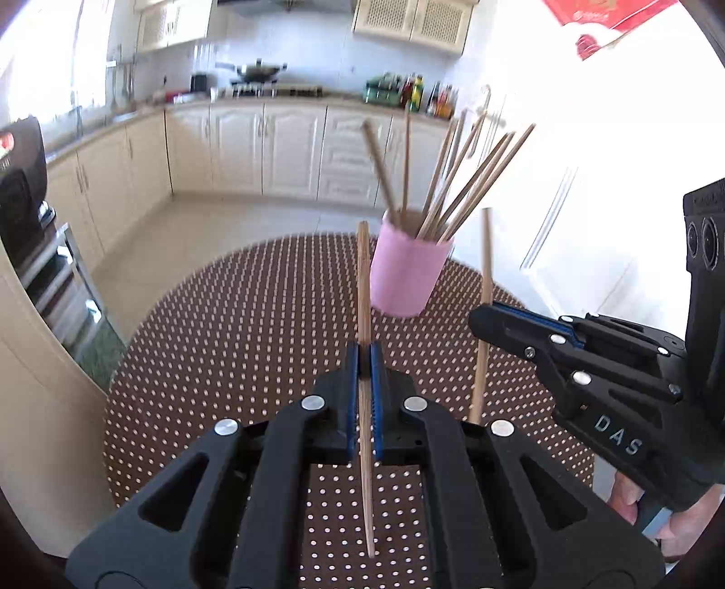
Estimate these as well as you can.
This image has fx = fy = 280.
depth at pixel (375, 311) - 13 inches.
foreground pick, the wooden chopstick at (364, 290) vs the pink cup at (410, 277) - The wooden chopstick.
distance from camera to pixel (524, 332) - 4 inches.
